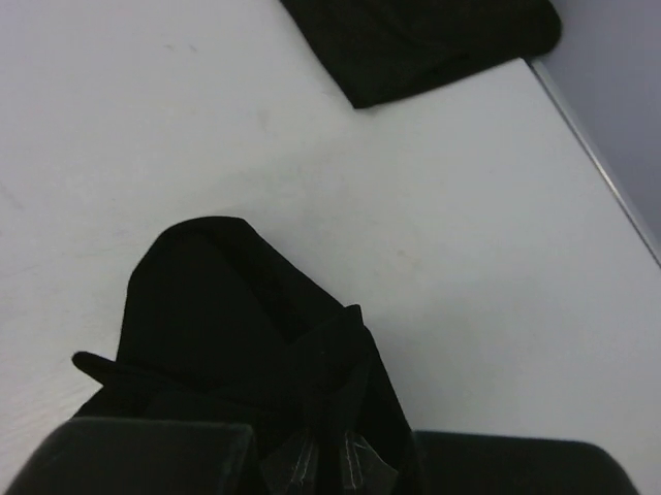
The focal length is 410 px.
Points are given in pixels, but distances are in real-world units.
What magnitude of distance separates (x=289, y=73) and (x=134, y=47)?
4.37 inches

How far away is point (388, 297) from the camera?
10.26 inches

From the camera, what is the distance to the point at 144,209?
253 mm

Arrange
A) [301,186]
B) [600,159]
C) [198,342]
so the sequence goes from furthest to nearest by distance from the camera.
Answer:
[600,159]
[301,186]
[198,342]

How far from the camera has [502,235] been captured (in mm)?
288

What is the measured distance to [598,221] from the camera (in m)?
0.306

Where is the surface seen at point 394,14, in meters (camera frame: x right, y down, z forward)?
(0.050, -0.175, 0.305)

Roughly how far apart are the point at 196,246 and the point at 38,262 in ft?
0.301

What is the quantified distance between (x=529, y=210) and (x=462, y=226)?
58 millimetres

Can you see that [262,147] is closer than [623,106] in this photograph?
Yes

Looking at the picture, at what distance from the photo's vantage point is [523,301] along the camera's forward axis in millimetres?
276

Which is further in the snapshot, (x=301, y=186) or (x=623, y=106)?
(x=623, y=106)

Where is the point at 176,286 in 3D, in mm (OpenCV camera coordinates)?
(-87, 23, 233)

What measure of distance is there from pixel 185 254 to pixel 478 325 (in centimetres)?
19.1

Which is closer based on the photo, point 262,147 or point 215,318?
point 215,318

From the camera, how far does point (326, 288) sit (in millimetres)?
256

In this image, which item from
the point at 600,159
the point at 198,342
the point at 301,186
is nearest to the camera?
the point at 198,342

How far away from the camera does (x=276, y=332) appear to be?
230mm

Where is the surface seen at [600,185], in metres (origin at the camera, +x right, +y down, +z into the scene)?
(0.214, -0.048, 0.317)

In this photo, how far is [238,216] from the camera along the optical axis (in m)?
0.261

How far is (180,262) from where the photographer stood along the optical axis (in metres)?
0.239

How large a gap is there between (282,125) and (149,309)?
15.0 cm

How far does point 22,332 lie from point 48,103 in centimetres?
14.9
